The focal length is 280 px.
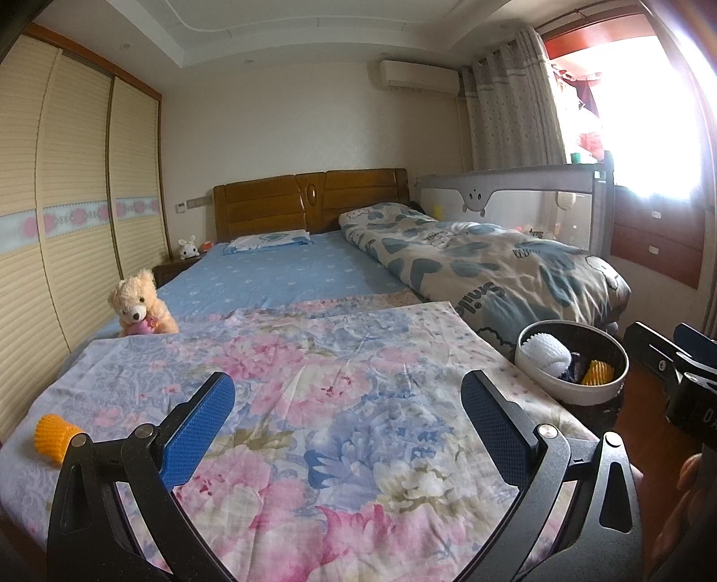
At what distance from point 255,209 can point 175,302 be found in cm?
153.1

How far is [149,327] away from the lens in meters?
0.545

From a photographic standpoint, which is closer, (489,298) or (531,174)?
(489,298)

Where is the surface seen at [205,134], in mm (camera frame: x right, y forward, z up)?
(-1300, 2035, 1494)

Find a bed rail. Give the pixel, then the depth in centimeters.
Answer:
(516, 202), 109.5 centimeters

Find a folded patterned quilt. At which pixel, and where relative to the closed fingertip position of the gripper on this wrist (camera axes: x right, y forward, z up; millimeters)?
(493, 260), offset (436, 595, 134)

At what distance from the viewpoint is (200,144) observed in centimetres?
205.7

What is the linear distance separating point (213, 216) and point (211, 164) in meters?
0.496

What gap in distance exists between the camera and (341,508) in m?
0.174

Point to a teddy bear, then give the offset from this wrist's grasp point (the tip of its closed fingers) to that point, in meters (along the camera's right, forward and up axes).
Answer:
[139,305], offset (-0.481, 0.388, 0.009)

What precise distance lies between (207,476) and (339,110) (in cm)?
269.1

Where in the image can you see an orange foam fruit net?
(56, 438)

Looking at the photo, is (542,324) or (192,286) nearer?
(542,324)

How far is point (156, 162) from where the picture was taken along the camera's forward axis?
6.474 feet

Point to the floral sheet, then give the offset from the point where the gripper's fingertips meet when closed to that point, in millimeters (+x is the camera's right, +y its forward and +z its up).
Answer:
[314, 381], offset (-41, 225, -81)

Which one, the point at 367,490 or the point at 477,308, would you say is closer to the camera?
the point at 367,490

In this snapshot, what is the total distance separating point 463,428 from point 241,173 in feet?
8.352

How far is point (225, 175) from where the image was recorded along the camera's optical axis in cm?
219.2

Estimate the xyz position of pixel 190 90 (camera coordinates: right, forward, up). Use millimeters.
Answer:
(-1515, 1838, 2004)

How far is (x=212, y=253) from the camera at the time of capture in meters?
1.965

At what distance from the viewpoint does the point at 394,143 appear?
2.291 meters

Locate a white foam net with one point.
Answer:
[549, 354]

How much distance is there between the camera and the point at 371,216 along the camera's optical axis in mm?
2121
